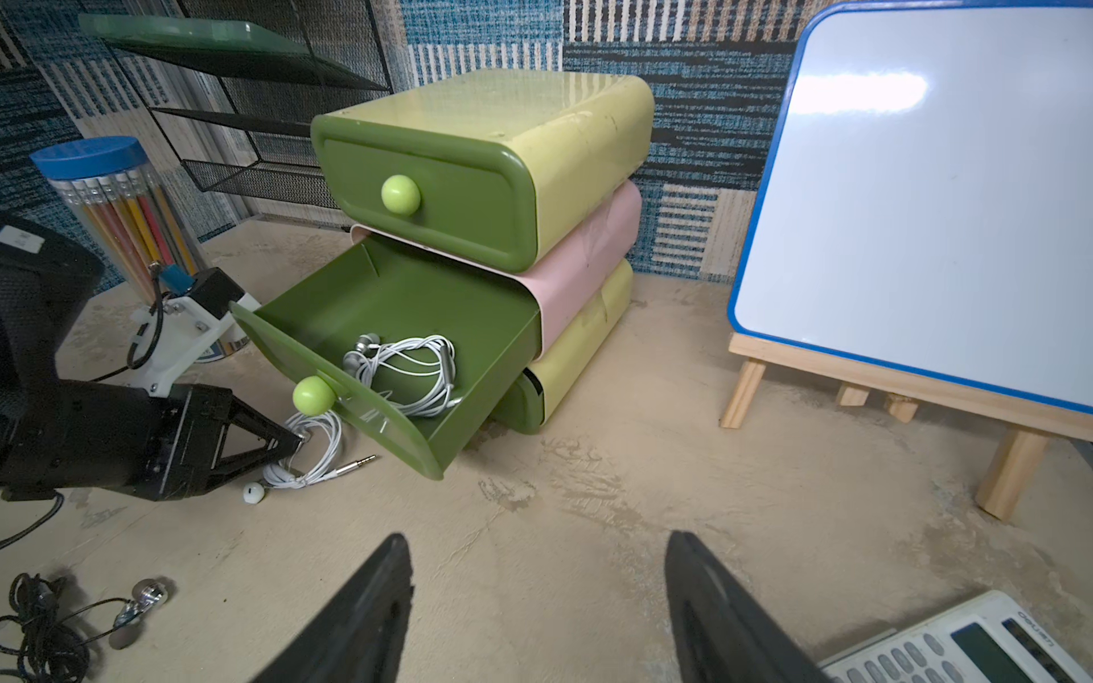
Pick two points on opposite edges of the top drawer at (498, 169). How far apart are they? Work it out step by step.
Actual span ≈ 23.8 cm
Edges: (319, 160), (627, 177)
Span in the image = √((627 - 319)² + (177 - 160)²) = 308 px
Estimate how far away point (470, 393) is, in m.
0.226
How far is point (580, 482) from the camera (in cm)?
31.3
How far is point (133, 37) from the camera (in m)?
0.447
